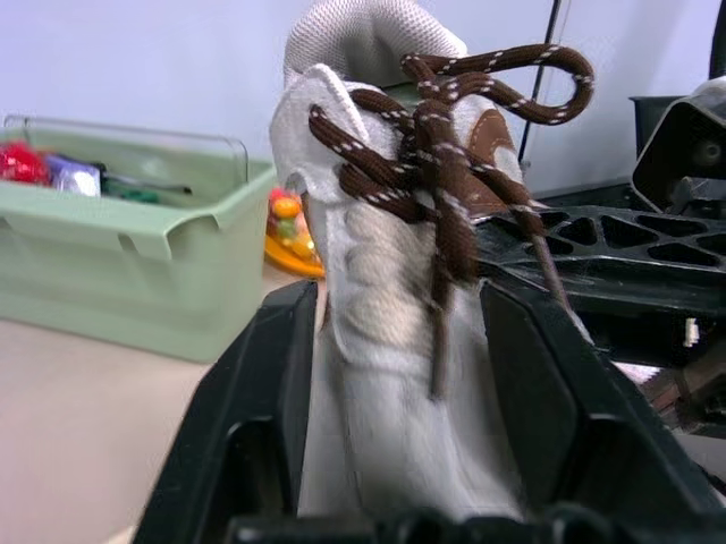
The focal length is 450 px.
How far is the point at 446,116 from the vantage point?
9.5 cm

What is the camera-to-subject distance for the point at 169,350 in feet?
1.204

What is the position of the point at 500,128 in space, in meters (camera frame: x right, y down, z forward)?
(0.039, -0.041, 0.125)

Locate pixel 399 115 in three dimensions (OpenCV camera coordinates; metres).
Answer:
(0.009, -0.038, 0.107)

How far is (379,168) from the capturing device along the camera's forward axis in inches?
3.95

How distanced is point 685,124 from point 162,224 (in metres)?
0.273

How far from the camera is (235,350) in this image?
0.071m

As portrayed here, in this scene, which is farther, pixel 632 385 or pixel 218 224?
pixel 218 224

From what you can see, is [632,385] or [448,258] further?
[448,258]

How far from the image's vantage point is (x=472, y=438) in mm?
89

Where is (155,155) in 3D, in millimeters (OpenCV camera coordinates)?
(-190, -109, 411)

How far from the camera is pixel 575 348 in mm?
69

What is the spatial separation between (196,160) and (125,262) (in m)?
0.127

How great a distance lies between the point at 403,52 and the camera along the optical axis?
0.118m

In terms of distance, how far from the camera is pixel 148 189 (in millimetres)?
403

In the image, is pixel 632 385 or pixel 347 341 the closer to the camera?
pixel 632 385

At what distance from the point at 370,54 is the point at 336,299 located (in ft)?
0.230

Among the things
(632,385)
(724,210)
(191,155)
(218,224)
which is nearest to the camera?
(632,385)

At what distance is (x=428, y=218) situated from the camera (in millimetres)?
102

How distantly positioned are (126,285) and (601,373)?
34.5cm

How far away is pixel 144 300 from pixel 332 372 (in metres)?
0.295

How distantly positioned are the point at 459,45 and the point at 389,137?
35 millimetres

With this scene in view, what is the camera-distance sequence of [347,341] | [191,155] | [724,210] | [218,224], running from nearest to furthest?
[347,341], [724,210], [218,224], [191,155]
